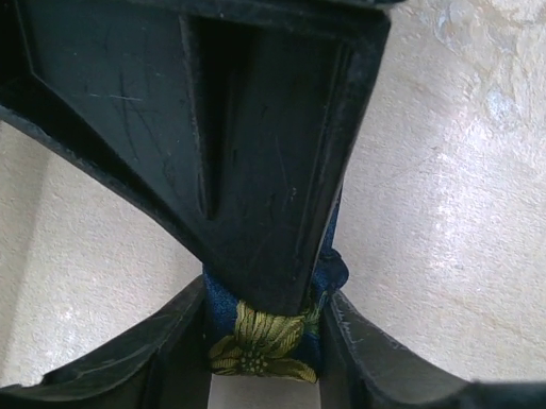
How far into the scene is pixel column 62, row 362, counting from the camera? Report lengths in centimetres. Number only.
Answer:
15.4
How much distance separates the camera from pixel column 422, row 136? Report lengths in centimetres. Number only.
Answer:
15.6
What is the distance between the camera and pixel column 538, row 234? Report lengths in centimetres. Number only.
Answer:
15.4
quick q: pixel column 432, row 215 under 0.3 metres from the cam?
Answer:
yes
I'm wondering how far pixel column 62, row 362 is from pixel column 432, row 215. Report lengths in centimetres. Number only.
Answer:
13.4
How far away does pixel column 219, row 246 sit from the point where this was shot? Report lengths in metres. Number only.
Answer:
0.099
